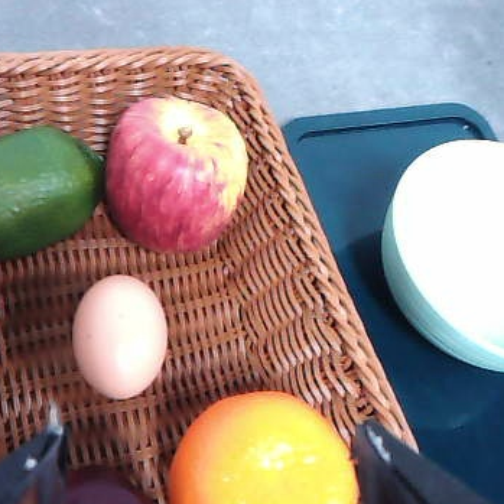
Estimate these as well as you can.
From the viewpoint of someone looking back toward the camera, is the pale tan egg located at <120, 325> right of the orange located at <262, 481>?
yes
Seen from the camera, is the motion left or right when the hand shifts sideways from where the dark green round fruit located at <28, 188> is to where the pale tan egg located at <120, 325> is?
right
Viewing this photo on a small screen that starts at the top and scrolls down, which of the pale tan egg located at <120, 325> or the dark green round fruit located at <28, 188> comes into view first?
the dark green round fruit
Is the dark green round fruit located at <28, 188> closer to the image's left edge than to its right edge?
yes
